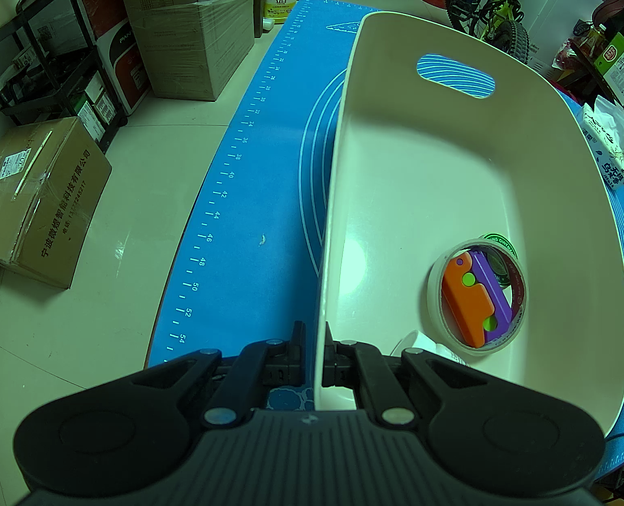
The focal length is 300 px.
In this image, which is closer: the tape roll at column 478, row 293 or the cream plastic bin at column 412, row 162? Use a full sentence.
Comparing how far the tape roll at column 478, row 293 and the cream plastic bin at column 412, row 162 are from the camera, the nearer is the tape roll.
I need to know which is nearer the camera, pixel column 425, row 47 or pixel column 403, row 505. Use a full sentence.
Measured from the camera, the closer of pixel column 425, row 47 and pixel column 403, row 505 is pixel column 403, row 505.
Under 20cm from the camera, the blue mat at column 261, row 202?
No.
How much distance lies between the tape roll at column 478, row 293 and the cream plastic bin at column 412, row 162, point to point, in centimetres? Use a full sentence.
The 3D distance between the tape roll at column 478, row 293 and the cream plastic bin at column 412, row 162 comes to 14.1cm.
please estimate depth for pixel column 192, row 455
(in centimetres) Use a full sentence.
In camera coordinates, pixel column 192, row 455 has a depth of 4.5cm.
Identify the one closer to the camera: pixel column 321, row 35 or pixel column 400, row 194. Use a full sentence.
Of pixel column 321, row 35 and pixel column 400, row 194, the one in front from the camera's view is pixel column 400, row 194.
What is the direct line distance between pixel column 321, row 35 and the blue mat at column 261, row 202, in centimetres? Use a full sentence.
The actual distance between pixel column 321, row 35 and the blue mat at column 261, row 202 is close to 28.8cm.
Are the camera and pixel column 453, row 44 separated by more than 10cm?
Yes.
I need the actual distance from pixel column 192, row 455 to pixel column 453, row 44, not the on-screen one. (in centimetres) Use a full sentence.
In the real scene, pixel column 192, row 455 and pixel column 453, row 44 are separated by 30.4cm, point to point.
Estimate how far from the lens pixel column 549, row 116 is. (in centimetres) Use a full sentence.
Pixel column 549, row 116 appears at a camera distance of 19.8cm.
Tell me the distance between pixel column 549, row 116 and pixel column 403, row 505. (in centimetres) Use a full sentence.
The Euclidean distance from pixel column 549, row 116 to pixel column 403, row 505 measures 31.6cm.
